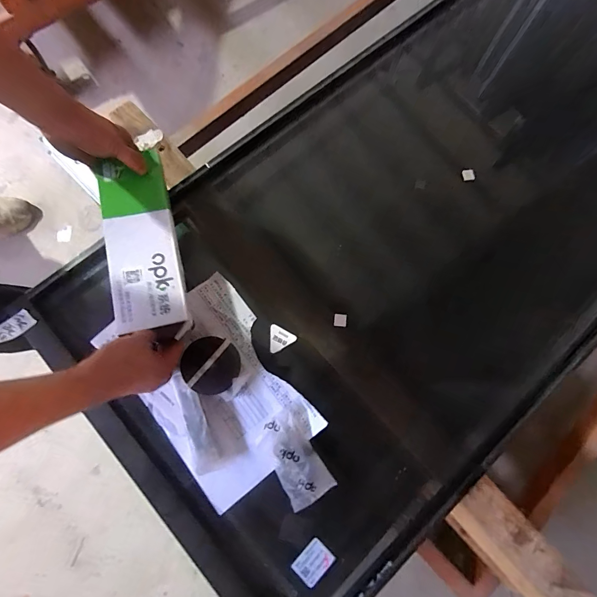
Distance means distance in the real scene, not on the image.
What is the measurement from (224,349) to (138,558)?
697 millimetres

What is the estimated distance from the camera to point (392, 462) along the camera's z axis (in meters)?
0.730

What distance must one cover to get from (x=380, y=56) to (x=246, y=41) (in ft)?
2.614

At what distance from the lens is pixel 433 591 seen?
825mm

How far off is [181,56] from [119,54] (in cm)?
20.5

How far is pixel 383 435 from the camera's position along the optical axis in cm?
76.0

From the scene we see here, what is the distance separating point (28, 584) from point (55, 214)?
94.5 cm

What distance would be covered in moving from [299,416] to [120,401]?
0.893 feet

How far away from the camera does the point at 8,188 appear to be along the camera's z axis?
1.018 meters

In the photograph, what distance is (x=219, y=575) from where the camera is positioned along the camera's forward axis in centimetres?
45.2

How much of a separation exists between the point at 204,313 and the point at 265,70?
1.003m

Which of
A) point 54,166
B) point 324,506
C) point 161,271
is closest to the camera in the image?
point 161,271

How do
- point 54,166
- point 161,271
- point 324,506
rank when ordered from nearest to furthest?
point 161,271 < point 324,506 < point 54,166

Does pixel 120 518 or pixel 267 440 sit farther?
pixel 120 518

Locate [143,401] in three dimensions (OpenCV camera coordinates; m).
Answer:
(-0.236, 0.156, 0.509)

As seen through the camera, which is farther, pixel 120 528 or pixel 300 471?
pixel 120 528

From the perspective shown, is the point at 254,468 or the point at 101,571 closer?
the point at 254,468

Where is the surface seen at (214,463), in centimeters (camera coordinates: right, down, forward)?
(-11.6, 23.0, 46.8)

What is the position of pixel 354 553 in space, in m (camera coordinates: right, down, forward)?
(0.107, 0.482, 0.635)

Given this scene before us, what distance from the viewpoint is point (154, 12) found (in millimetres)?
1168

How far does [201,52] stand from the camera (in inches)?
47.59

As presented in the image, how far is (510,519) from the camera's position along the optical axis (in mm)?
514

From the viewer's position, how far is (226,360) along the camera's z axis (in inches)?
19.53
